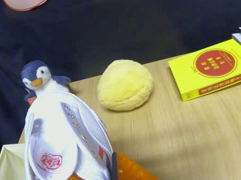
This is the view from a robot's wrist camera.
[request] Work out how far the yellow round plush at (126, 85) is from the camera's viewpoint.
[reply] Around 45.7 centimeters
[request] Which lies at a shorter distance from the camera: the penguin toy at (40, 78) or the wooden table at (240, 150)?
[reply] The wooden table
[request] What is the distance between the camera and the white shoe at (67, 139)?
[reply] Around 12.6 centimeters
